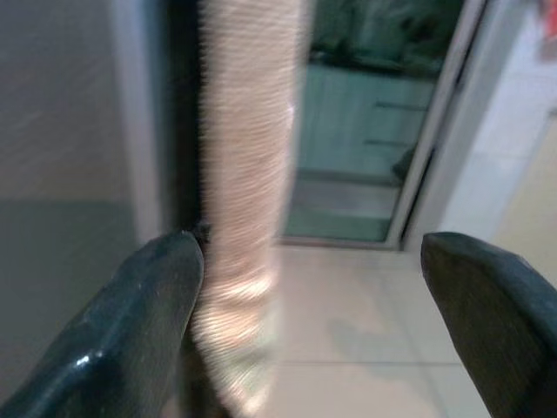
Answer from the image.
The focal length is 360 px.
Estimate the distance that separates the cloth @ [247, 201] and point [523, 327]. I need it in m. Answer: 0.074
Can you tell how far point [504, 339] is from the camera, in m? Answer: 0.066
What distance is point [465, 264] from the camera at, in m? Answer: 0.079
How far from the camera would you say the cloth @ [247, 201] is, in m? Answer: 0.108
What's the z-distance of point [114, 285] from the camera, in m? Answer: 0.067
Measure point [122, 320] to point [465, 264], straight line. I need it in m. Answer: 0.071
